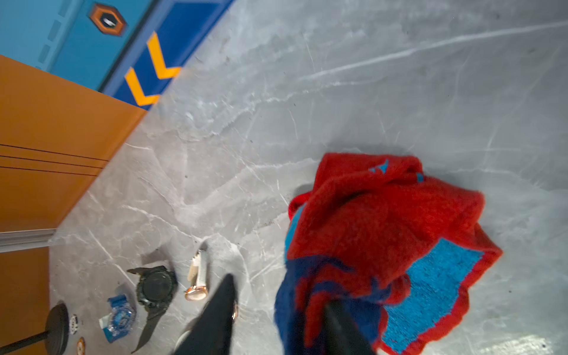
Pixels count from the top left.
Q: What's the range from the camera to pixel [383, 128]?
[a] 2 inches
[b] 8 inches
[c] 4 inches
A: [b]
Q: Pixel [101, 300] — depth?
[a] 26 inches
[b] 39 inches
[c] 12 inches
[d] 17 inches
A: [d]
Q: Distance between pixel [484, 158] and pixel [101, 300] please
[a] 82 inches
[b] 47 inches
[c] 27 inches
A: [c]
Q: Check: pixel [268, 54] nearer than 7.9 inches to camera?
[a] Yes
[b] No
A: [b]
